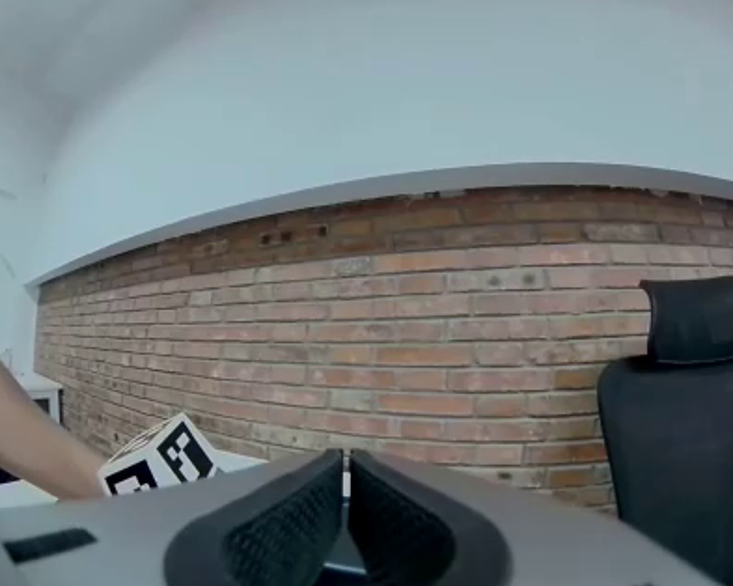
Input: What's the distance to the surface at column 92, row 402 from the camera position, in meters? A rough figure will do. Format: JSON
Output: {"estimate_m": 0.97}
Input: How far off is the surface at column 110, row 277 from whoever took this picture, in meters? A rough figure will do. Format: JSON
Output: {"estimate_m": 1.06}
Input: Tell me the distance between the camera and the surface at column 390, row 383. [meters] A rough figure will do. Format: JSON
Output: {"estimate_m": 0.67}
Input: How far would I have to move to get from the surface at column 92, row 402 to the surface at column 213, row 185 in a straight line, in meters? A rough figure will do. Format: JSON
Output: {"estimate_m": 1.27}
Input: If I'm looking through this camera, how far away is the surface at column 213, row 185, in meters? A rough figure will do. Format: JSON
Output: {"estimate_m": 0.76}
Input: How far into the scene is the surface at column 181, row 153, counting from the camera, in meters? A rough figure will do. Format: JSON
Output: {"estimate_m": 0.84}
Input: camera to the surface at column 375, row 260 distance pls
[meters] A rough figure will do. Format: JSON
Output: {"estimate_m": 0.74}
